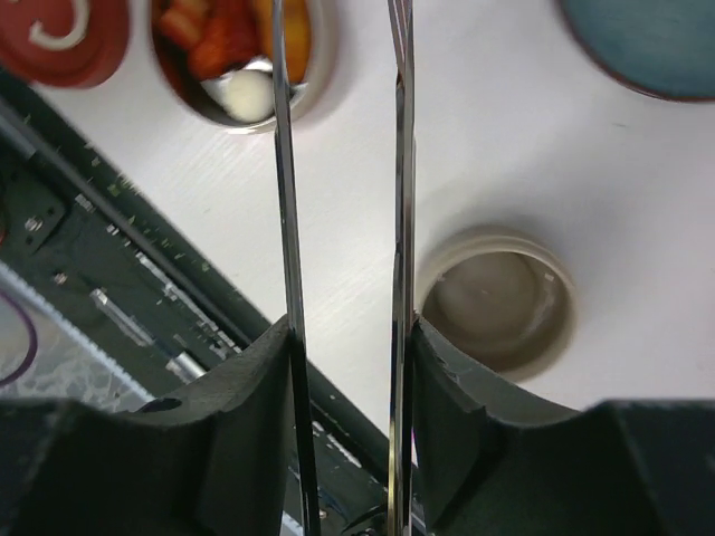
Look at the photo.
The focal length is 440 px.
Question: Estimate depth: the spot at pixel 2,174.
Answer: approximately 14.3 inches

Question: Please tell me the depth of the spot at pixel 238,80 as seen from the camera.
Answer: approximately 10.5 inches

Question: The spot at pixel 678,240 and the spot at pixel 660,160: distance?
Answer: approximately 2.4 inches

Question: Give me the depth of the spot at pixel 678,240.
Answer: approximately 12.3 inches

Question: What depth would a depth sensor at the camera report for the spot at pixel 59,303?
Answer: approximately 16.0 inches

